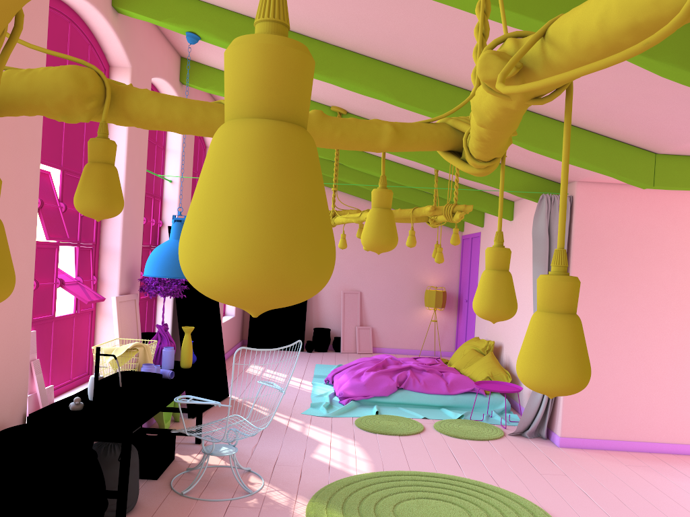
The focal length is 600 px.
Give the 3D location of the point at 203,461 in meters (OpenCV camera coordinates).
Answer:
(-1.15, 1.59, 4.86)

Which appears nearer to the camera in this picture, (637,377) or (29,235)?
(29,235)

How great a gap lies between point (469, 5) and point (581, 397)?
500cm

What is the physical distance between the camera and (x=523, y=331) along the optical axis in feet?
26.5

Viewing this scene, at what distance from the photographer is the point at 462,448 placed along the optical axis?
6312 millimetres

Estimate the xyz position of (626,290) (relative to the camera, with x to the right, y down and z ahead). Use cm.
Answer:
(310, 28, 656)

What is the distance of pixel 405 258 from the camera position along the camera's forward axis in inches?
495

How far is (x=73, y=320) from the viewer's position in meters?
4.96

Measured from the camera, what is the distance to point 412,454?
603 centimetres

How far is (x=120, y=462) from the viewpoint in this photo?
12.6ft

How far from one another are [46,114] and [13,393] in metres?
2.96

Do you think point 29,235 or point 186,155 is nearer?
point 29,235

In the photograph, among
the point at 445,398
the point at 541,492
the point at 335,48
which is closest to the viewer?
the point at 335,48

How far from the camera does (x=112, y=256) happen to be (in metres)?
5.36

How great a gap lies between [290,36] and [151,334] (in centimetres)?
367

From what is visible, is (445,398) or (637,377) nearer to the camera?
(637,377)

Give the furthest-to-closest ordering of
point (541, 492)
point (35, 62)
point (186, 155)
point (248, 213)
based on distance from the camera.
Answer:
point (186, 155), point (541, 492), point (35, 62), point (248, 213)

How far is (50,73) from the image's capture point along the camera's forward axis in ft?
4.11

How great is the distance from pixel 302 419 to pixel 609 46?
6.75 meters

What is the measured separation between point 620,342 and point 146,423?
17.0 feet

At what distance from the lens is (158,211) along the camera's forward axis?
7.03 m

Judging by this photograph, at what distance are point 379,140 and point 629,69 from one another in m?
2.76

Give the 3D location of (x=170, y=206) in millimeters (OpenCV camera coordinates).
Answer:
(-2077, -705, 7127)
